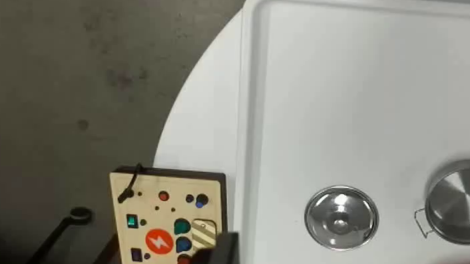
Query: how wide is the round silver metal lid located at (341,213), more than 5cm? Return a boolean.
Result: true
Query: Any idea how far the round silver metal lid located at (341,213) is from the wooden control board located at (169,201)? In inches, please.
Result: About 8.9in apart.
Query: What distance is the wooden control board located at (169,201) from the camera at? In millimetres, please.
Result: 645mm.
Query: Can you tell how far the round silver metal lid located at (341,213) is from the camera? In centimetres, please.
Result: 62.7cm from the camera.
